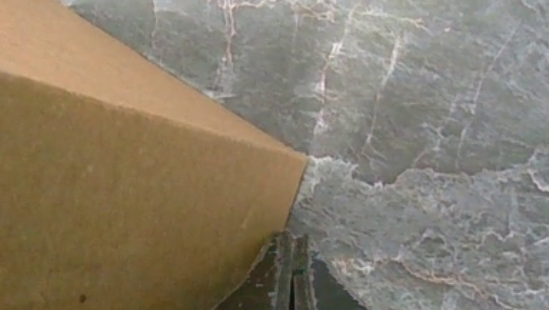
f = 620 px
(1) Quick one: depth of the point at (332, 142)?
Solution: I'd say 15.5 centimetres.
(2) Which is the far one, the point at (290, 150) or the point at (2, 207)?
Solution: That would be the point at (290, 150).
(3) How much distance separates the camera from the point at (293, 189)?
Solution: I'd say 15.5 centimetres.
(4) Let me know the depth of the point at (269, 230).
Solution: Its depth is about 14.9 centimetres.
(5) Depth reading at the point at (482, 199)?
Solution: Estimated at 14.1 centimetres.
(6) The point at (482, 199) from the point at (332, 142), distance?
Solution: Somewhere around 3.9 centimetres.
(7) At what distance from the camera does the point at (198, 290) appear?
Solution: The depth is 12.4 centimetres.
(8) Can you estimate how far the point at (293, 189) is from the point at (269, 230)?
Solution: My estimate is 1.3 centimetres.
